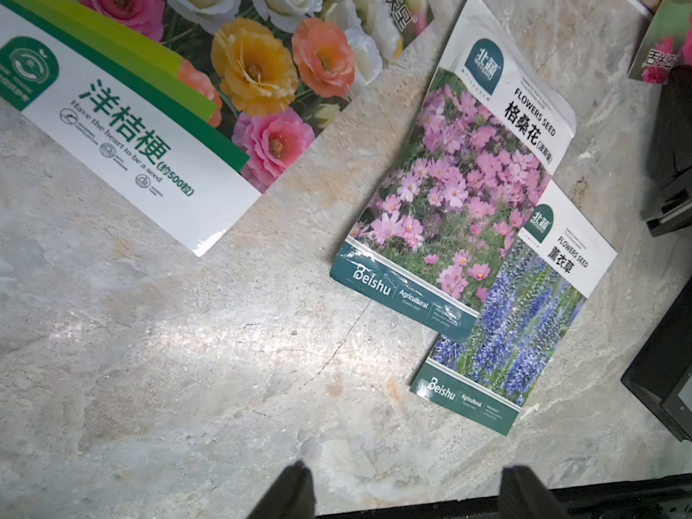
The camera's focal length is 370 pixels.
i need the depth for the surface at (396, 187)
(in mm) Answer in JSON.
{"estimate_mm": 212}

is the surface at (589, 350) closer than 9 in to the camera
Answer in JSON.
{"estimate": false}

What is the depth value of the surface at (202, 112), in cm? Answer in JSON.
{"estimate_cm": 18.8}

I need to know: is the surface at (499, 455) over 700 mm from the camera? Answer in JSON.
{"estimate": false}

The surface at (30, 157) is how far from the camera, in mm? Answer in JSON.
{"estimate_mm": 180}

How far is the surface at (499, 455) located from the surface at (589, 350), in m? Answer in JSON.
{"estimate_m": 0.121}

